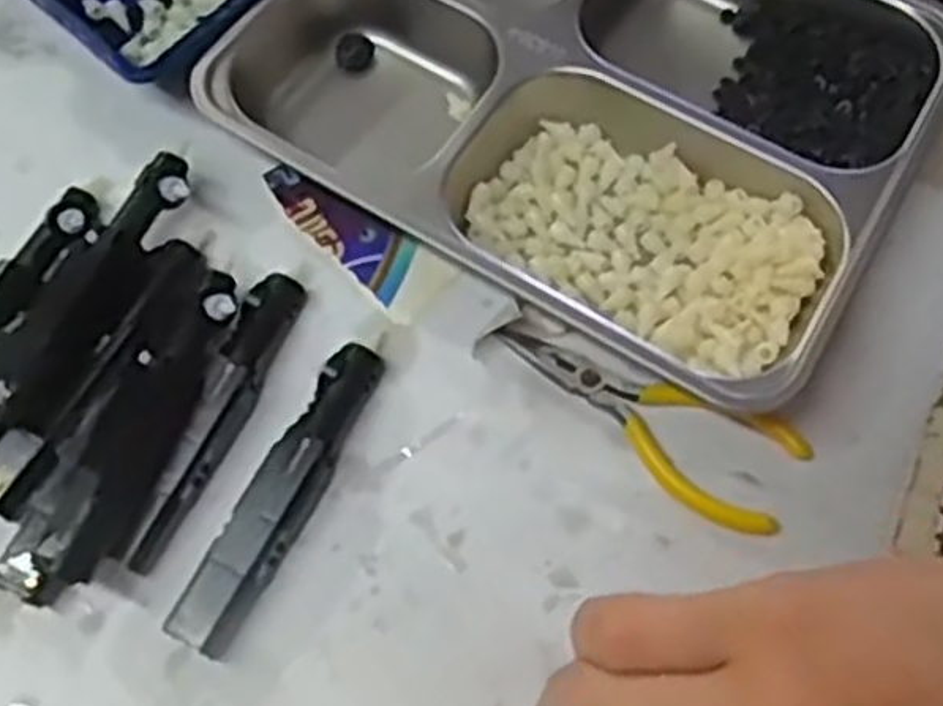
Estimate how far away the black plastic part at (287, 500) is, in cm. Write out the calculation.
Endpoints: (370, 348), (189, 645)
Physical size ≈ 13.0 cm
Apparent size = √((370 − 189)² + (645 − 348)²) = 348 px
Focal length ≈ 1080 px
Depth = focal length × physical size ÷ apparent size = 1080 × 13.0 ÷ 348 = 40.3 cm
